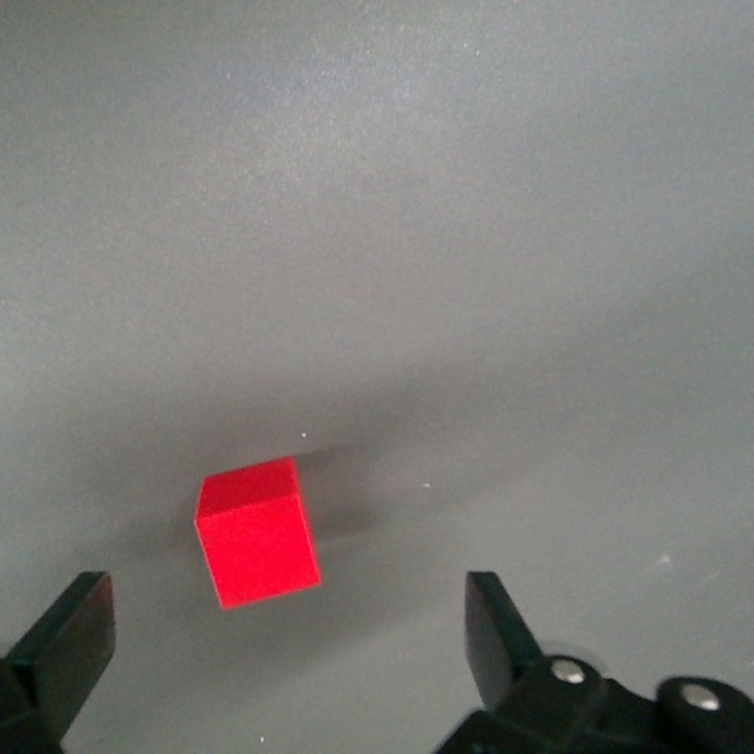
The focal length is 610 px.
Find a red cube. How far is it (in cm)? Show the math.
Location: (259, 530)
Endpoints: (238, 469), (271, 597)
Apparent size = sqrt((271 - 238)**2 + (597 - 469)**2) = 132 px
Physical size ~ 4.7 cm
Distance from the camera = focal length * physical size / apparent size = 610 * 4.7 / 132 = 21.7 cm
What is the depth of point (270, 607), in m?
0.25
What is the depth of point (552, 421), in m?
0.24
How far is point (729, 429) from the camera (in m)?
0.25
